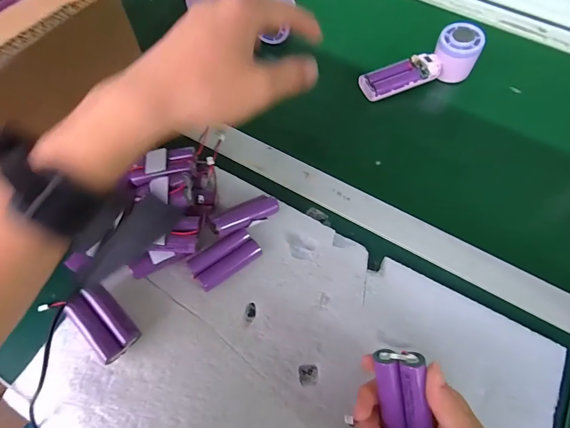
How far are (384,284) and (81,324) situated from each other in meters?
0.28

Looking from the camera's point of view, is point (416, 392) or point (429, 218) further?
point (429, 218)

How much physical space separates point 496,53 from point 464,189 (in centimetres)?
20.1

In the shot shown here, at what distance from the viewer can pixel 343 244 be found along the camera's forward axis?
36.7cm

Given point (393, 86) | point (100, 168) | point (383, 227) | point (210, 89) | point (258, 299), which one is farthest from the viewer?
point (393, 86)

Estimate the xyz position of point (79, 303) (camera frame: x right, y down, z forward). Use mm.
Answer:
(-182, 78, 309)

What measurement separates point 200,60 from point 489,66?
1.610 ft

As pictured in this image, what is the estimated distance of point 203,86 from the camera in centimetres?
19.4

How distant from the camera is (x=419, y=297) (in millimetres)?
346

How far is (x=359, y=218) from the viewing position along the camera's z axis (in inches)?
15.52

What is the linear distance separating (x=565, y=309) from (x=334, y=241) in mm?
240

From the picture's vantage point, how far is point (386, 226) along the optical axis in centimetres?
38.7

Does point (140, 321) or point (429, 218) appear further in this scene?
point (429, 218)

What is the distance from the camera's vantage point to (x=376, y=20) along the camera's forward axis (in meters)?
0.58

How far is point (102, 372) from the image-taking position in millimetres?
303

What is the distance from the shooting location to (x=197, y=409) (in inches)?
11.51

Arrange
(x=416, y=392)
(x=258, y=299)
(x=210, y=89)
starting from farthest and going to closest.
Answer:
(x=258, y=299) > (x=416, y=392) > (x=210, y=89)

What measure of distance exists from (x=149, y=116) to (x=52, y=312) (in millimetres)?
262

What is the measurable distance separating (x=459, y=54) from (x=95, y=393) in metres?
0.56

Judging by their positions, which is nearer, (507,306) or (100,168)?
(100,168)

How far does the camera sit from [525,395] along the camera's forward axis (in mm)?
306

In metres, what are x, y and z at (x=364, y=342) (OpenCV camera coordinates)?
(0.072, 0.116, 0.320)

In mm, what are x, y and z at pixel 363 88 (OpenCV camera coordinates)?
(106, -171, 478)
